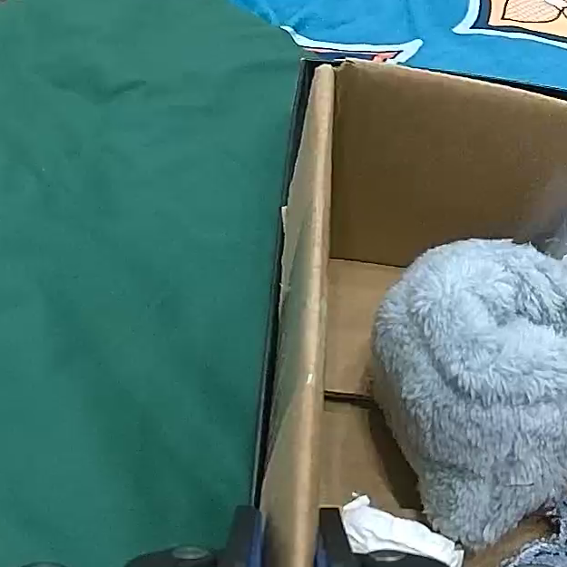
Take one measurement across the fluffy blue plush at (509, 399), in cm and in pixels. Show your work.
True size ≈ 8.5 cm
Opposite edges: (444, 244), (553, 503)
Apparent size = √((553 - 444)² + (503 - 244)²) = 281 px
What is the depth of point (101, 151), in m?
0.33
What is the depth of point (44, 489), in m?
0.23
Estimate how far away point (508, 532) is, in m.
0.21
